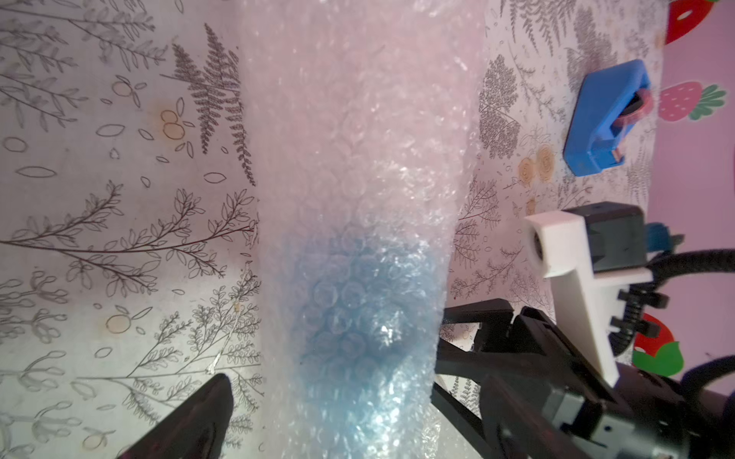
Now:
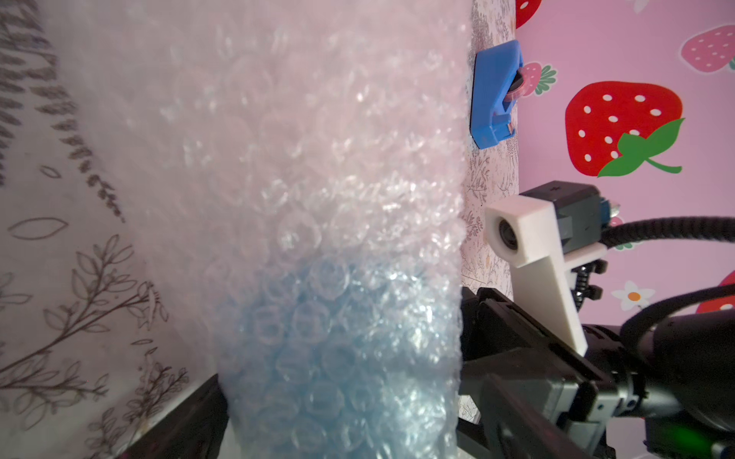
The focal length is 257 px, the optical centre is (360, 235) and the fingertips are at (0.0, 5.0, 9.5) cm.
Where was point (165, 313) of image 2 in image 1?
[259, 242]
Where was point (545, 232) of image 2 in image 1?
[572, 245]
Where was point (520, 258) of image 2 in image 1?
[544, 267]
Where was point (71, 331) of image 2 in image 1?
[216, 235]
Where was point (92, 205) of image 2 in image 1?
[238, 170]
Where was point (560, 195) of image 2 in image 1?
[596, 212]
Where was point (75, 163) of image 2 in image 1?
[235, 147]
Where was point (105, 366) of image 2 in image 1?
[226, 260]
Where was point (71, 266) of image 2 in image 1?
[223, 200]
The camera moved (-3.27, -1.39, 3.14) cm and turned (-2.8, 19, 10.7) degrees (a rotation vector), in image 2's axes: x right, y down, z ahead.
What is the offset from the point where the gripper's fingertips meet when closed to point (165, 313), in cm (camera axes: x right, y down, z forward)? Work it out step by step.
Same point in image 1: (259, 242)
Lens distortion: small, but non-square pixels can throw off triangulation
Depth by eye ≈ 9.2 cm
Right of the camera ≈ -6.9 cm
Down from the camera ≈ 2.6 cm
Offset = (right, down, depth) − fingertips = (-6.9, 2.6, 9.2) − (0.0, 5.0, 9.5) = (-6.9, -2.4, -0.3) cm
Between the fingers? no
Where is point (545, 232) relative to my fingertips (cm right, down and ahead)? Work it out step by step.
Same point in image 1: (572, 245)
Lens distortion: small
Corrected for the turn = (572, 245) rotated by (2.8, -19, -10.7) degrees = (454, 206)
Parallax in x = 454 − 545 = -91 px
Pixels from centre = 454 − 360 = 94 px
Depth = (focal length × move right − pixels from centre × move ahead) / parallax = (257 × (-3.27) − 94 × 3.14) / (-91) = (-840.39 − 295.16) / (-91) = -1135.55 / (-91) = 12.5 cm
Right of the camera = (x − centre x) × depth / focal length = (545 − 360) × 12.5 / 257 = 9.0 cm
Down from the camera = (y − centre y) × depth / focal length = (232 − 235) × 12.5 / 257 = -0.1 cm
Offset = (right, down, depth) − fingertips = (9.0, -0.1, 12.5) − (0.0, 5.0, 9.5) = (9.0, -5.1, 3.0) cm
Between the fingers? no
